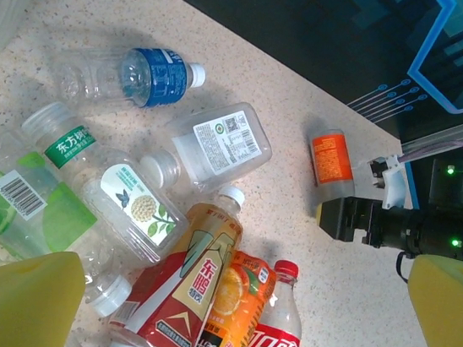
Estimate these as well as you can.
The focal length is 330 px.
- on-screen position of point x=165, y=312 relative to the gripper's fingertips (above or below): below
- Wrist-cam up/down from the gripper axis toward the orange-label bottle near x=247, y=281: down
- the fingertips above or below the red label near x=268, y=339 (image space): above
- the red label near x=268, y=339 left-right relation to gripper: right
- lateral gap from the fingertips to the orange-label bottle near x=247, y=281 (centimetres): 0.2 to the right
